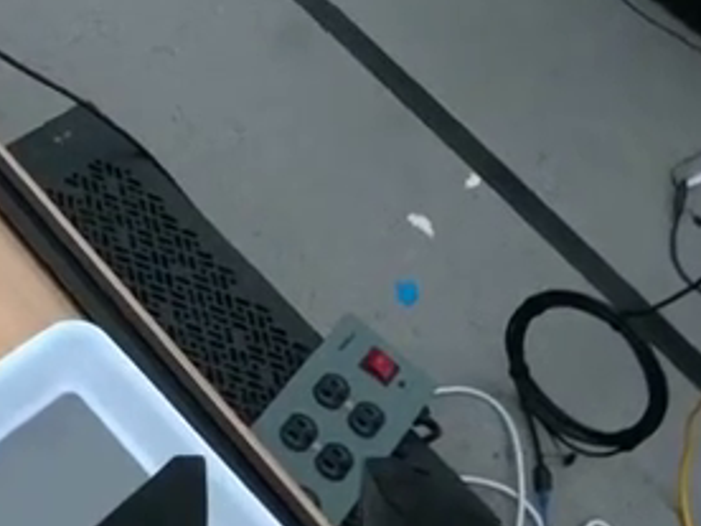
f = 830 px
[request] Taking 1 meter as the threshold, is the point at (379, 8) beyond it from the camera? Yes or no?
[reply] Yes
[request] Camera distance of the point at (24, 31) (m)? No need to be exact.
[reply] The point at (24, 31) sits about 1.63 meters away.
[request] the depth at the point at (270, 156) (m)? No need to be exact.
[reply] Roughly 1.66 meters.
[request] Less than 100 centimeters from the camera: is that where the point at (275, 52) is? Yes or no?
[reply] No
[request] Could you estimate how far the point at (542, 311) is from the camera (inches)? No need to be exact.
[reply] 57 inches.
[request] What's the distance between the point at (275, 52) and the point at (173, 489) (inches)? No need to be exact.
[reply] Roughly 71 inches.
